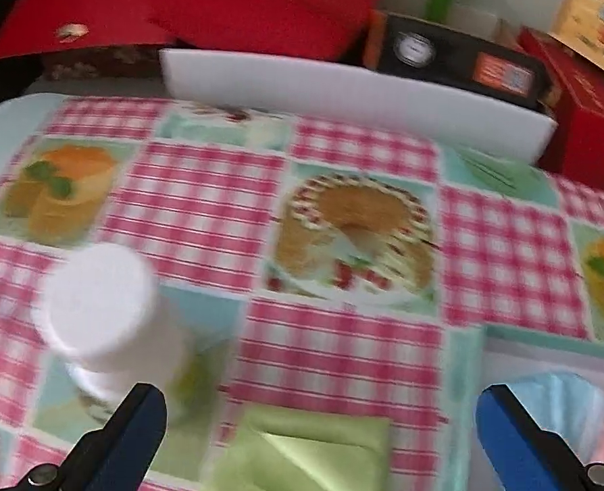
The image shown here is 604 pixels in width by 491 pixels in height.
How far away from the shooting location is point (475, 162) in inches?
13.28

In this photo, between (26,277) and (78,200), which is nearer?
(26,277)

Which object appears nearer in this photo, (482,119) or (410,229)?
(410,229)

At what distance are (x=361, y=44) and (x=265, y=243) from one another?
224 mm

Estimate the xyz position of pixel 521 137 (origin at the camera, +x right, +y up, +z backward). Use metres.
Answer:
(0.220, 0.113, -0.367)

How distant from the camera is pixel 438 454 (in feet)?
0.652

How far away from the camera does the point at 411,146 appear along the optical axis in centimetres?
34.2

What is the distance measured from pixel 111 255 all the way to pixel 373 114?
30.5 centimetres

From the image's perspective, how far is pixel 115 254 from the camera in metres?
0.149

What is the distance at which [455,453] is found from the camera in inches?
7.82

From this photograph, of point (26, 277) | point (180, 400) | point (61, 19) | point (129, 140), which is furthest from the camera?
point (61, 19)

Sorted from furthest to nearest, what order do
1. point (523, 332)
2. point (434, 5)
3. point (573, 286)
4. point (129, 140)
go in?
1. point (434, 5)
2. point (129, 140)
3. point (573, 286)
4. point (523, 332)

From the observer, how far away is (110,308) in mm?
136

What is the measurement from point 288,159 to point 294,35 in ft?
0.438

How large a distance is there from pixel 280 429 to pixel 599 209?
347 millimetres

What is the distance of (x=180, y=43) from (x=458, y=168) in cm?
30.4

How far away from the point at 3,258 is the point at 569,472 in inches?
13.39

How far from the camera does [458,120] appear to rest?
372 mm

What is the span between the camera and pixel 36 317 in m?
0.231

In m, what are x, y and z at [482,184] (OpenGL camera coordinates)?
(0.149, 0.053, -0.321)

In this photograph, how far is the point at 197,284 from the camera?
10.13 inches

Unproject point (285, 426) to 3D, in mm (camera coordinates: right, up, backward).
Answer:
(-9, -90, -194)

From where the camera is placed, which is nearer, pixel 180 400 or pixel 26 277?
pixel 180 400
